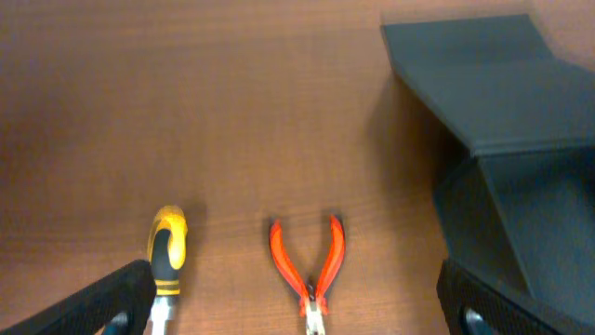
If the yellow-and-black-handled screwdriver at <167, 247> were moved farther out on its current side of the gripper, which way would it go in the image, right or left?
left
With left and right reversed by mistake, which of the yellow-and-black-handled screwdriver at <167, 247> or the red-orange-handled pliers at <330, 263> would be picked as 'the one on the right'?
the yellow-and-black-handled screwdriver
